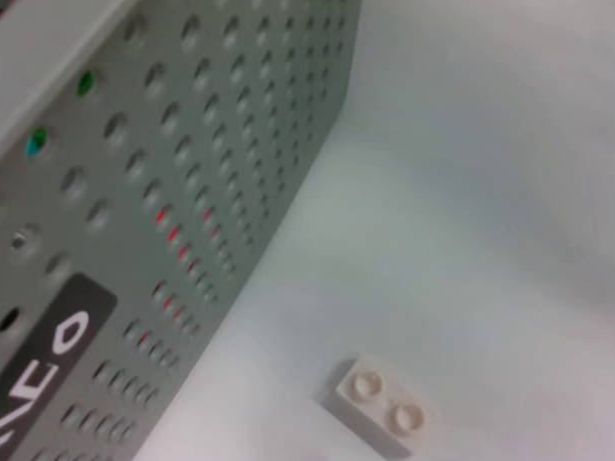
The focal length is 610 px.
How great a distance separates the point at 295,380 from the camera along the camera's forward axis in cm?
20.4

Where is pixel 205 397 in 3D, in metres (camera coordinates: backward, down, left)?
(-0.202, 0.055, 0.034)

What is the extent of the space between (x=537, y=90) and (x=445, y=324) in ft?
0.348

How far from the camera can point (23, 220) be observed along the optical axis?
7.9cm

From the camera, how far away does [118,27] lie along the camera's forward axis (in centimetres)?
7.7

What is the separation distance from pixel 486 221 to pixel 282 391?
0.096m

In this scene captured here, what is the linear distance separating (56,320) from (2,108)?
4.6 cm

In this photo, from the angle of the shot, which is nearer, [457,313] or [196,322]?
[196,322]

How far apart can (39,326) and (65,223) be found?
0.019m

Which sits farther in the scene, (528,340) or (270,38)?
(528,340)

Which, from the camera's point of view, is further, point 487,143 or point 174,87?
point 487,143

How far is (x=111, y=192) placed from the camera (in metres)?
0.096

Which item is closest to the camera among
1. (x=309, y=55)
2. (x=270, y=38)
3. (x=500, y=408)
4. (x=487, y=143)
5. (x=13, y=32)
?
(x=13, y=32)

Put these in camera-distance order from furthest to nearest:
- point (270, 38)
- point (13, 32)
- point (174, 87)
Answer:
point (270, 38), point (174, 87), point (13, 32)

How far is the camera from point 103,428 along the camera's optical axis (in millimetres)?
147

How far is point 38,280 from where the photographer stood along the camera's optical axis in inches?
3.53

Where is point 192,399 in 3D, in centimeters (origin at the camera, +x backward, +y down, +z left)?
(-20.1, 5.6, 3.8)

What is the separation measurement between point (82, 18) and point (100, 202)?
0.033 metres

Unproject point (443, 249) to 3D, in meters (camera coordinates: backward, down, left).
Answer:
(-0.221, 0.007, -0.049)

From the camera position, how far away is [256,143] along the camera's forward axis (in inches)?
5.99

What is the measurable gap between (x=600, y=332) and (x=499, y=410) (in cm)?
4.5

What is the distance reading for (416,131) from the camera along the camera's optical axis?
24.1 cm

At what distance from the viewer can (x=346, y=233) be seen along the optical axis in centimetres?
22.4
